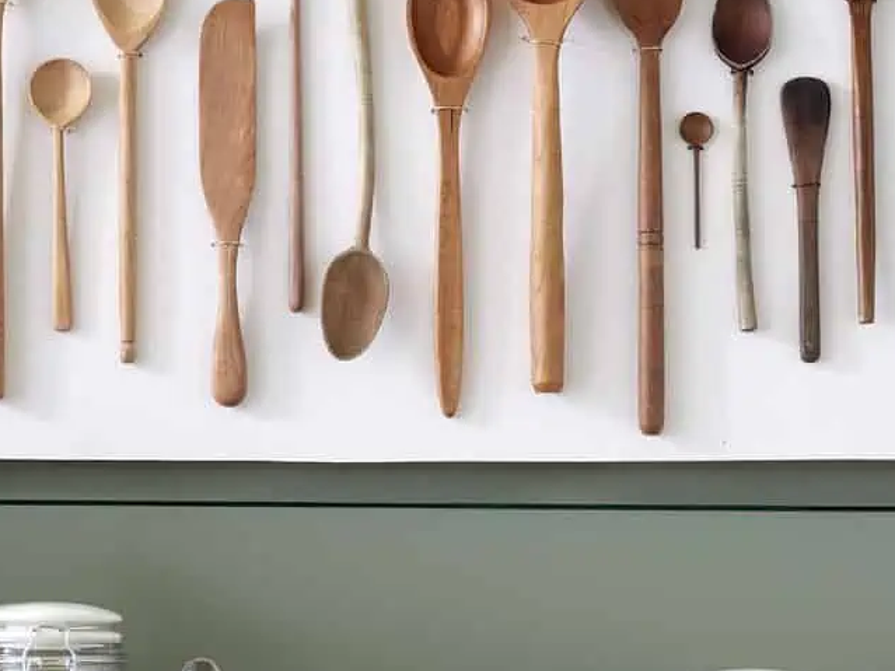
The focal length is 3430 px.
(1) Can you tell how far the thin wooden spoon handle at (651, 251) is from the camera? Answer in centimetres.
Solution: Looks like 226 cm.
(2) Tell me how wide the thin wooden spoon handle at (651, 251) is. Answer in centimetres.
Solution: Looks like 2 cm.
(3) Tell me how long the thin wooden spoon handle at (651, 251) is, end to end. Answer in centimetres.
Solution: Looks like 25 cm.
(4) Let me know the depth of the wooden spoon at (546, 7). Answer in centimetres.
Solution: Close to 227 cm.
